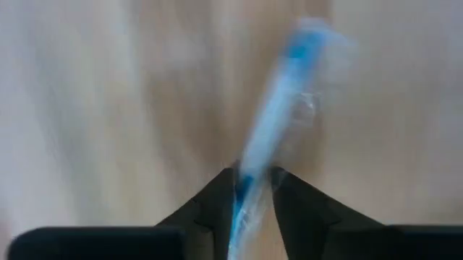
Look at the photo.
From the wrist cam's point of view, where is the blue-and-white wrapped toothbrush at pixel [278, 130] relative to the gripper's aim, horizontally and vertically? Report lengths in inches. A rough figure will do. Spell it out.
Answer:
Zero inches to the right, one inch up.
